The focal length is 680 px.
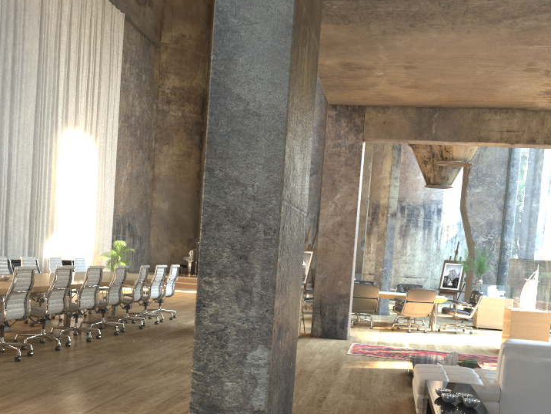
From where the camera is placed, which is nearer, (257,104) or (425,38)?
(257,104)

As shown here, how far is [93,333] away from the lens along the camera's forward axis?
9.71m

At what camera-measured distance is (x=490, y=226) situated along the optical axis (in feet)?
56.2

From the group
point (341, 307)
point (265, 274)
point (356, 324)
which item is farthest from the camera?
point (356, 324)

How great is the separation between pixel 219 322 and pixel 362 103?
8.10m

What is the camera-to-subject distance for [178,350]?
866cm

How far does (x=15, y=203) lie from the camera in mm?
16418

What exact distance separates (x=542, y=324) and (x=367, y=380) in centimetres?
451

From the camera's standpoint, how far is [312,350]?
960cm

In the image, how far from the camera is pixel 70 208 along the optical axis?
19.3 m

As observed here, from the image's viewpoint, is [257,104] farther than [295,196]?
No

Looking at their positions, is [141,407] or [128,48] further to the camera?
[128,48]

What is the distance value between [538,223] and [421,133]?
1769 centimetres

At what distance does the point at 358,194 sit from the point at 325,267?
4.30ft

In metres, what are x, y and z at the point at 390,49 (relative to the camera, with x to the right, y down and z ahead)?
(1.36, -1.84, 8.43)

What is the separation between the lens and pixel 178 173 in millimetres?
26767

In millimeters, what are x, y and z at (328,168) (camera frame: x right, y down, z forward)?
(869, -619, 11434)

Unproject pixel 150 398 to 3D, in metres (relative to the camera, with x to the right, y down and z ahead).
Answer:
(-1.10, 1.67, 5.76)

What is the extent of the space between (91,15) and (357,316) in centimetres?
1201

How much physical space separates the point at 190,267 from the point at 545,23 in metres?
17.9

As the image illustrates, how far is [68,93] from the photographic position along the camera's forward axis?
62.3ft

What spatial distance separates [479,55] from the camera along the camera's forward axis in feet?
27.6

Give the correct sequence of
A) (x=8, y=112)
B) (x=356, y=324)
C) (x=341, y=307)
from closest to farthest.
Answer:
1. (x=341, y=307)
2. (x=356, y=324)
3. (x=8, y=112)
